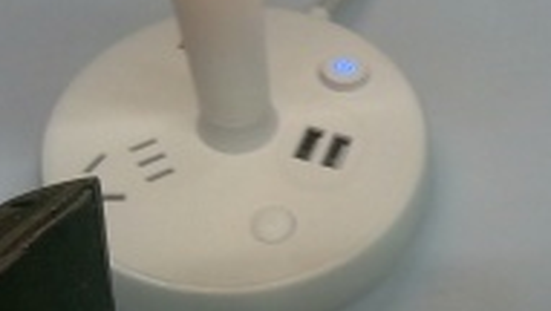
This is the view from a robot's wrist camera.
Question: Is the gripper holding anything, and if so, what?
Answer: The gripper does not appear to be holding anything.

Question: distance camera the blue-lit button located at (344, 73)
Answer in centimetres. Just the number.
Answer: 20.5

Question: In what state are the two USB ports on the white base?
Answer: Empty, with nothing plugged in.

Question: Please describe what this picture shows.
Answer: The picture shows a round white base with an upright stem, power socket slots, two USB ports and two round buttons, one of which glows blue, while a dark object occupies the lower left corner.

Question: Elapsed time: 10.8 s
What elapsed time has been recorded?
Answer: The recorded elapsed time is 10.8 s.

